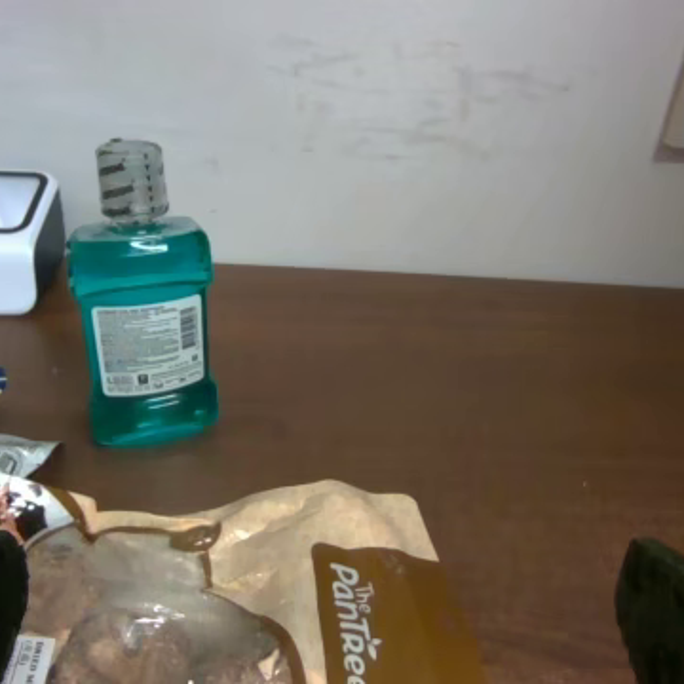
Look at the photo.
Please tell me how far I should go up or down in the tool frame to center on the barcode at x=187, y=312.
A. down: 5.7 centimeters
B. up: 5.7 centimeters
A
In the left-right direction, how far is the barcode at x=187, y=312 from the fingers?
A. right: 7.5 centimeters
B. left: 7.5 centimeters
B
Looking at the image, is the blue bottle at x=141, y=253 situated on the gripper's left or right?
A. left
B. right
A
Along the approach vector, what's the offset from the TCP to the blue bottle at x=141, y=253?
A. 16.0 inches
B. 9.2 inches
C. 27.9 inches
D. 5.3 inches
B
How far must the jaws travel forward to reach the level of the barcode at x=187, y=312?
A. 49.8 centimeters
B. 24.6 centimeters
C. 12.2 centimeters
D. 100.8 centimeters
B
